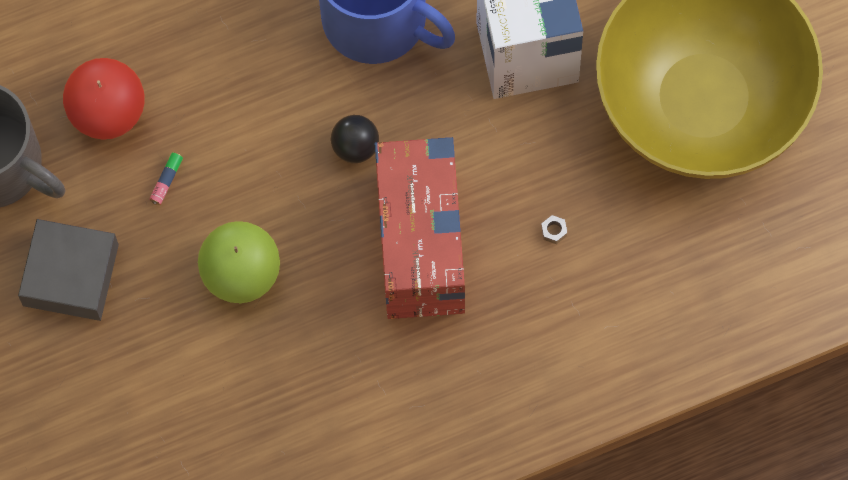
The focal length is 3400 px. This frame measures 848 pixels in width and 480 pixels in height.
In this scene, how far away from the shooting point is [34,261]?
8.995 feet

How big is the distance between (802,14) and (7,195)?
26.06 inches

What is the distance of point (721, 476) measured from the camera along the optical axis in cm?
347.4

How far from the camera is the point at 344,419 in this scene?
2734 millimetres

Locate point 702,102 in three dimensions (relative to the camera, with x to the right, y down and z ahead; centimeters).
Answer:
(23.0, -11.3, 280.5)

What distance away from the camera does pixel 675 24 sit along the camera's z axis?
110.70 inches

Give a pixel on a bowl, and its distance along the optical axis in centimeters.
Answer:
(709, 81), 281.0 centimeters

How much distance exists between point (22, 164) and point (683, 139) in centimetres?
54.0

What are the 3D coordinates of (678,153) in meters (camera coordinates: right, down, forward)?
(0.208, -0.071, 2.782)

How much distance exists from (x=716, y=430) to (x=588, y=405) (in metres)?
0.775

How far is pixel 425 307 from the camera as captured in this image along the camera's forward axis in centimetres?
273.2

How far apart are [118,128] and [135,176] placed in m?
0.050

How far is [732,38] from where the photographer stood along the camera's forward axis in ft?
9.234

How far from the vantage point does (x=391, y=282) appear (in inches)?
105.53

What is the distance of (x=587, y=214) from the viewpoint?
2.782 meters
